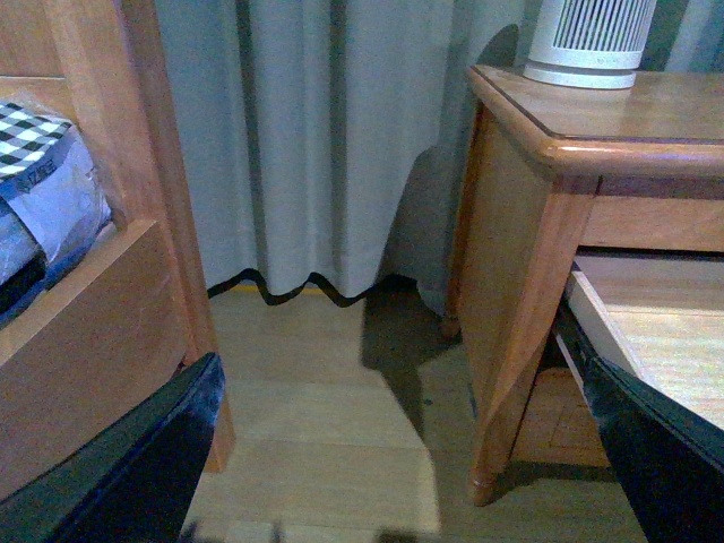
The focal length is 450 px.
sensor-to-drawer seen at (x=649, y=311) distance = 14.7 in
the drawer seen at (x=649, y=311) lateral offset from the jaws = 9.1 in to the right
